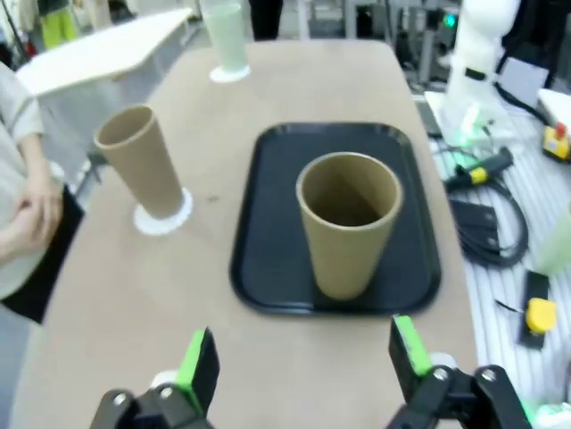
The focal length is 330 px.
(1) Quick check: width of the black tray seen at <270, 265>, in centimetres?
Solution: Roughly 26.4 cm.
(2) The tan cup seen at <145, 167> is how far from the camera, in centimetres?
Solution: The tan cup seen at <145, 167> sits about 38.6 cm away.
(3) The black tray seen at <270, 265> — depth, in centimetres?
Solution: Around 41.1 cm.
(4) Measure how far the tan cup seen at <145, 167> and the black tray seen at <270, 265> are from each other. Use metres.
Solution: Straight line: 0.204 m.
